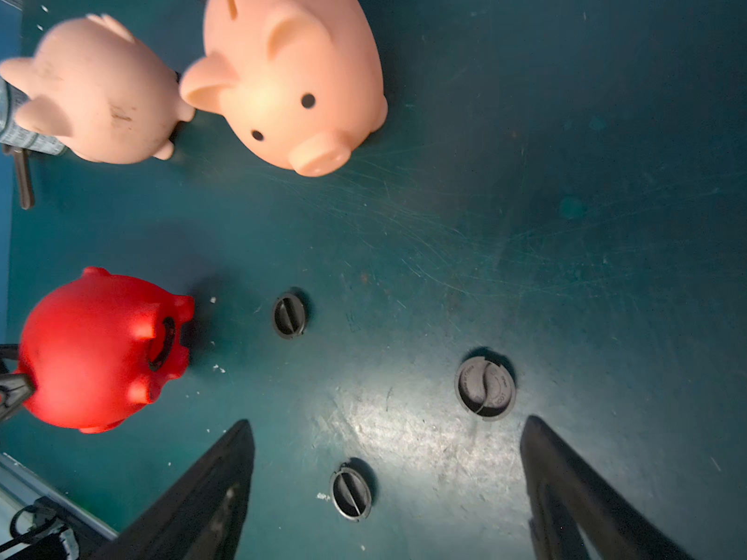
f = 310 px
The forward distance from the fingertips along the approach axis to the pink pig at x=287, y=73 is 11.9 cm.
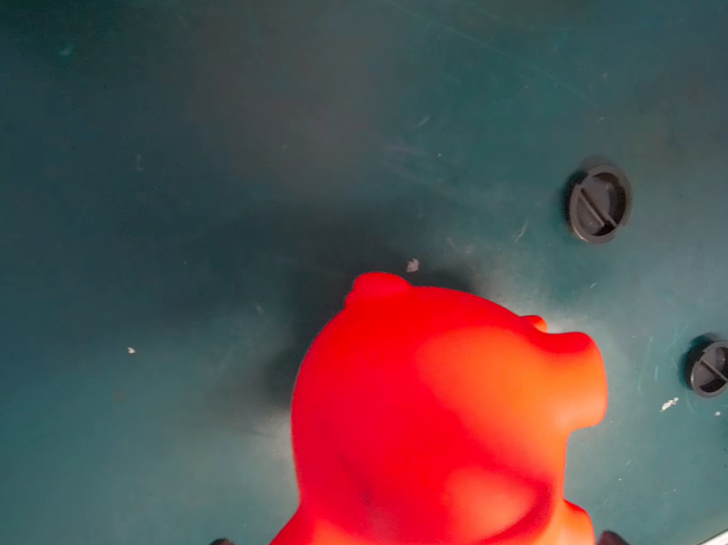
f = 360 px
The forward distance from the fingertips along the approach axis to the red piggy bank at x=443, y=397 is 1.6 cm.
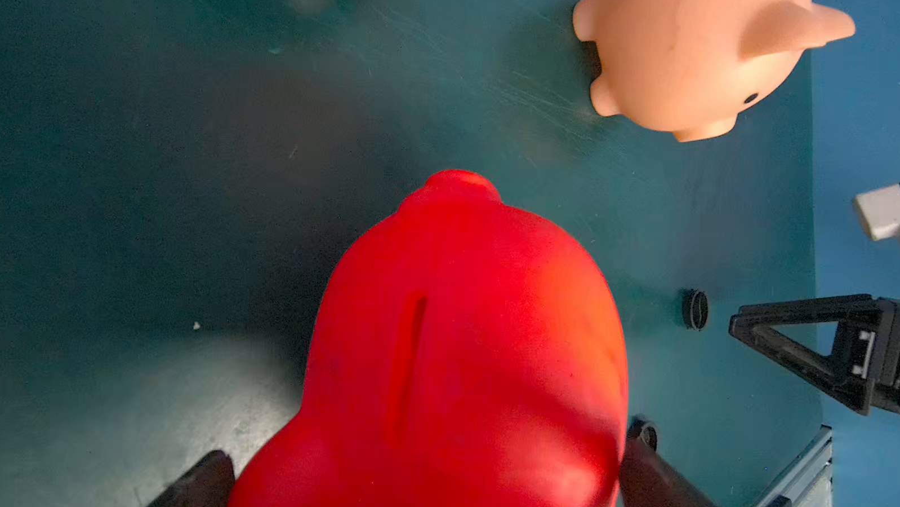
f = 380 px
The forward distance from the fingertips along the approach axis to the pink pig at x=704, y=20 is 14.6 cm.
